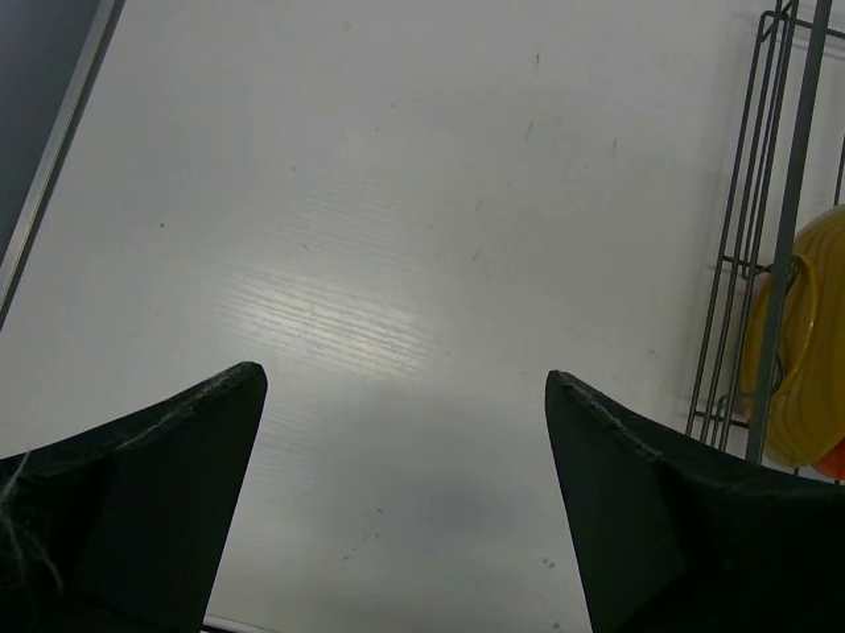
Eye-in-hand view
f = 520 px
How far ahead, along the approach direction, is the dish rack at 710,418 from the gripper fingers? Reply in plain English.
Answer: The along-axis distance from the fingertips to the dish rack at 710,418 works out to 9.3 cm.
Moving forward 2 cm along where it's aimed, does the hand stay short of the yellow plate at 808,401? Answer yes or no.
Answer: yes
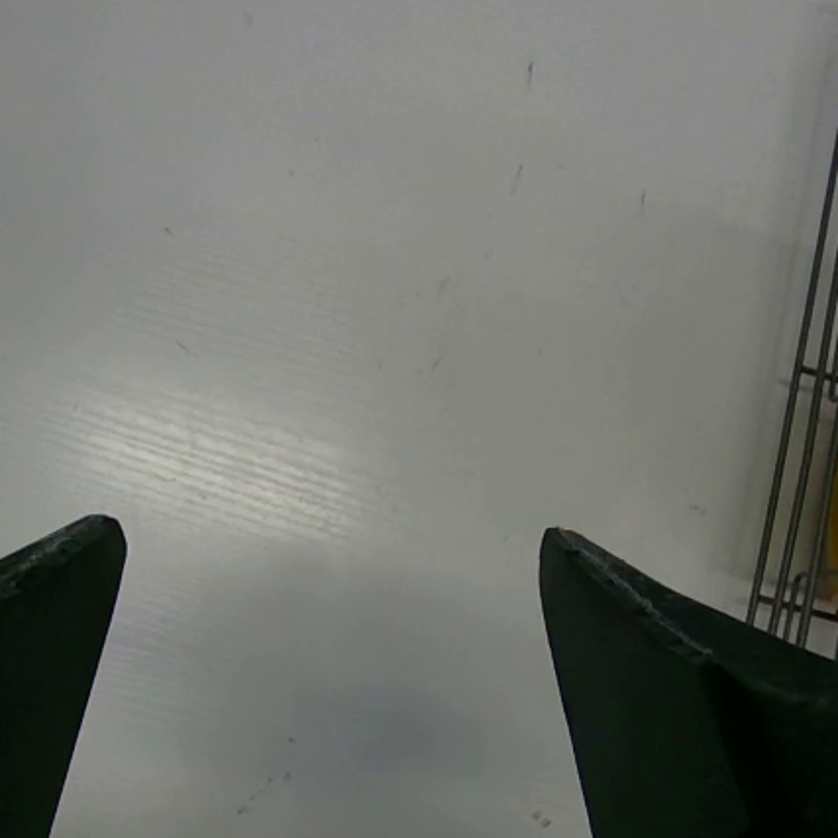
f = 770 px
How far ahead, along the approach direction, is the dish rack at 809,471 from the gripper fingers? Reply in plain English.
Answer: The along-axis distance from the fingertips to the dish rack at 809,471 works out to 14.6 cm.
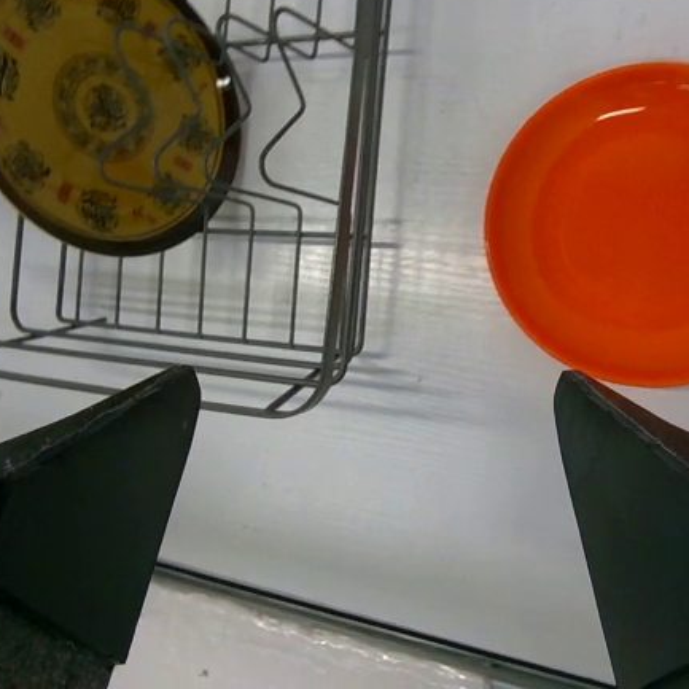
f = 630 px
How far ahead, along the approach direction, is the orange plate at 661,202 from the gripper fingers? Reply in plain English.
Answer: The along-axis distance from the fingertips to the orange plate at 661,202 works out to 14.6 cm.
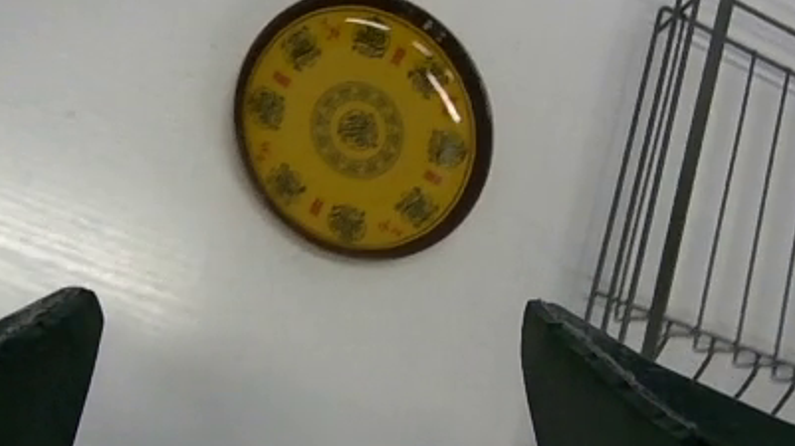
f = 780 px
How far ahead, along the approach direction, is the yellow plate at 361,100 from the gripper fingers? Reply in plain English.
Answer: The along-axis distance from the fingertips to the yellow plate at 361,100 works out to 25.3 cm.
